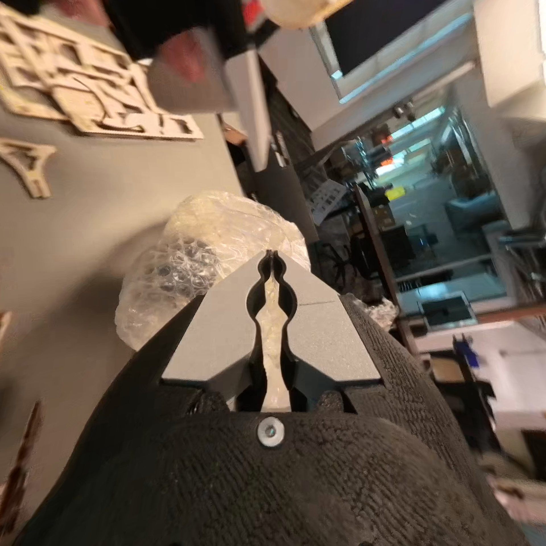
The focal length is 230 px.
Ranking pixel 492,394 and pixel 169,458 by depth, the farther comes out as pixel 492,394.
Of pixel 504,64 and pixel 398,1, the camera is farther from pixel 398,1.
The depth of pixel 415,383 is 0.06 m.
By my estimate, pixel 397,2 is 1.34 m from the camera.
Between pixel 398,1 and pixel 504,64, the distance is 1.54 m.
